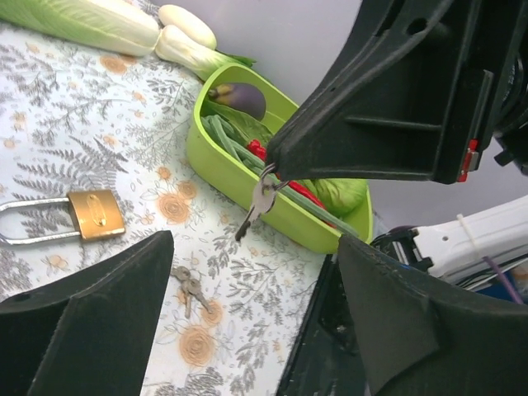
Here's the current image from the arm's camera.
When packing items in order from the camera's right side to its left side, would the gripper be packed after the long silver shackle located at (58, 201)? No
Judging sizes from this photo as if everything were the same distance away, would you overestimate or underestimate the size of the small silver key located at (262, 198) relative to the long silver shackle located at (58, 201)? Overestimate
Is it false or true that the small silver key located at (262, 198) lies on the side of the long silver shackle located at (58, 201) opposite the right? False
